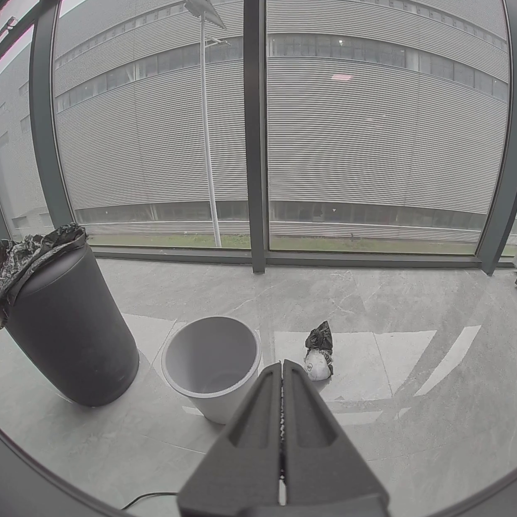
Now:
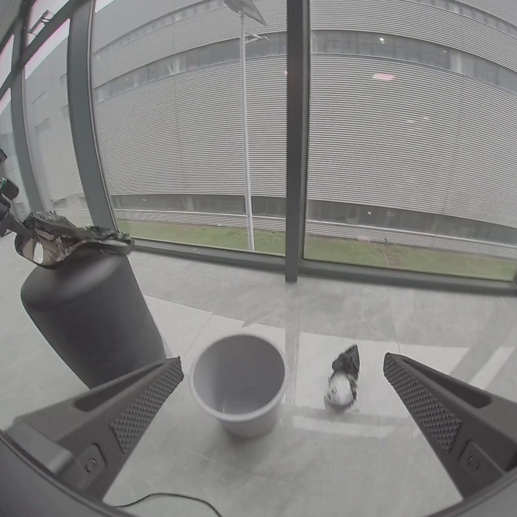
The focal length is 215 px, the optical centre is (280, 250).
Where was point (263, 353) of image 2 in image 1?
[234, 332]
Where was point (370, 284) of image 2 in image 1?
[336, 269]
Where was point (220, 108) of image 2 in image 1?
[180, 110]
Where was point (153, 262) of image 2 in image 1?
[120, 267]
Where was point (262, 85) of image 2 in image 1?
[221, 89]
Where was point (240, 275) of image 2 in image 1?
[208, 273]
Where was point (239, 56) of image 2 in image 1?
[199, 61]
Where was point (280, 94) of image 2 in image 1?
[239, 96]
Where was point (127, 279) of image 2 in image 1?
[93, 272]
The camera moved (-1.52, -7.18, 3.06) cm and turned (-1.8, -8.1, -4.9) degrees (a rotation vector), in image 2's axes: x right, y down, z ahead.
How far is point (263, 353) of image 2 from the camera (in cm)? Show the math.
Same point in image 1: (234, 332)
Lens distortion: too large to triangulate
Estimated depth ≈ 53.0 cm
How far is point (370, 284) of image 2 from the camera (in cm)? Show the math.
Same point in image 1: (336, 269)
Lens distortion: small
Without the rotation = (336, 269) rotated by (1.8, 8.1, 4.9) degrees = (368, 269)
Parallax in y = 269 - 284 = -15 px
Pixels from centre = 269 - 250 = 19 px
Depth = (focal length × move down - pixels from centre × move ahead) / parallax = (215 × (-7.18) - 19 × 3.06) / (-15) = (-1543.7 - 58.14) / (-15) = -1601.84 / (-15) = 106.8 cm
